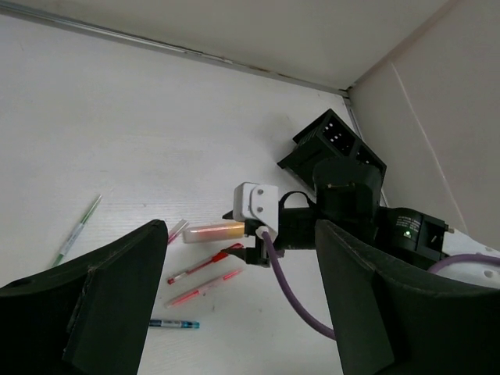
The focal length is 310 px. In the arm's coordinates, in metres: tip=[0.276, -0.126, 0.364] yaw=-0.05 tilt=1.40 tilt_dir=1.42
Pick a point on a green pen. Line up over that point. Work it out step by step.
Green pen: pixel (76, 230)
Spot straight below the gripper: (116, 306)
Gap right in the image ~ -0.072 m
Gap up in the image ~ 0.096 m
Image right, in the arm's axes = (cos(yaw), sin(yaw)) = (cos(-0.05), sin(-0.05)) = (0.999, -0.050)
Image up, in the arm's axes = (-sin(yaw), cos(yaw)) = (0.050, 0.999)
Move = gap right * image right + gap up * image up = -0.072 * (0.999, -0.050) + 0.096 * (0.050, 0.999) = (-0.067, 0.100) m
New position = tip + move = (0.276, -0.126) + (-0.067, 0.100) = (0.209, -0.026) m
Distance to move = sqrt((-0.067)**2 + 0.100**2) = 0.120 m
Lined up before moving (within 0.02 m)? 0.120 >= 0.02, so no
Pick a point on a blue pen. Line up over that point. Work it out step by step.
Blue pen: pixel (186, 322)
Spot straight below the gripper: (116, 306)
Gap right in the image ~ 0.102 m
Gap up in the image ~ -0.015 m
Image right, in the arm's axes = (cos(yaw), sin(yaw)) = (cos(-0.05), sin(-0.05)) = (0.999, -0.050)
Image up, in the arm's axes = (-sin(yaw), cos(yaw)) = (0.050, 0.999)
Move = gap right * image right + gap up * image up = 0.102 * (0.999, -0.050) + (-0.015) * (0.050, 0.999) = (0.101, -0.020) m
New position = tip + move = (0.276, -0.126) + (0.101, -0.020) = (0.377, -0.146) m
Distance to move = sqrt(0.101**2 + (-0.020)**2) = 0.103 m
Lined up before moving (within 0.02 m)? 0.103 >= 0.02, so no
